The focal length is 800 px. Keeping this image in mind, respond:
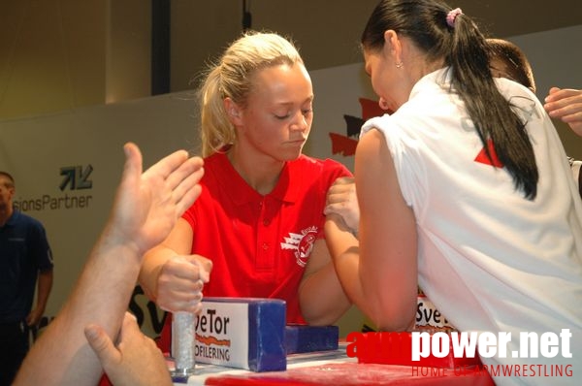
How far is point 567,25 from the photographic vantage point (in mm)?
4426

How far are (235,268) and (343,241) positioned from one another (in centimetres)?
37

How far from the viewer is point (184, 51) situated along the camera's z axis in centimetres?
627

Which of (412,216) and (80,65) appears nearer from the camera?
(412,216)

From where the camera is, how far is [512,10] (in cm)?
468

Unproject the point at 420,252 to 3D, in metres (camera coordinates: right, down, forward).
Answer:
(0.20, 0.09, 1.25)

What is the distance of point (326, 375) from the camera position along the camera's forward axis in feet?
3.56

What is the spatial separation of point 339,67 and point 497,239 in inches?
111

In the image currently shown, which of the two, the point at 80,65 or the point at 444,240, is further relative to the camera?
the point at 80,65

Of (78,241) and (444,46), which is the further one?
(78,241)

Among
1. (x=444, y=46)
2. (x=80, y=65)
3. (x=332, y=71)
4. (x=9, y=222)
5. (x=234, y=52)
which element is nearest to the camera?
(x=444, y=46)

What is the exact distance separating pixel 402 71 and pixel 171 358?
0.66 meters

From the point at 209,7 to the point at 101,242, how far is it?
5.21 metres

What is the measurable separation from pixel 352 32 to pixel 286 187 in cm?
361

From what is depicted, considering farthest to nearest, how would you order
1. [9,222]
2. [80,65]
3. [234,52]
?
[80,65]
[9,222]
[234,52]

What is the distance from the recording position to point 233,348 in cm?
120

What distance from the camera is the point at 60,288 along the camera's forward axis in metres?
5.05

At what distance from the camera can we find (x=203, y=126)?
2059mm

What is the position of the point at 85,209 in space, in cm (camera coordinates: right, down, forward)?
(-127, 10, 495)

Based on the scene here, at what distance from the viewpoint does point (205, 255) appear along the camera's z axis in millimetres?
1768

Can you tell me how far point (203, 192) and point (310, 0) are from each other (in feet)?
13.1

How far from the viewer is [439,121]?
1.23 m

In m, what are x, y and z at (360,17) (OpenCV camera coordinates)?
(0.45, -1.15, 5.24)
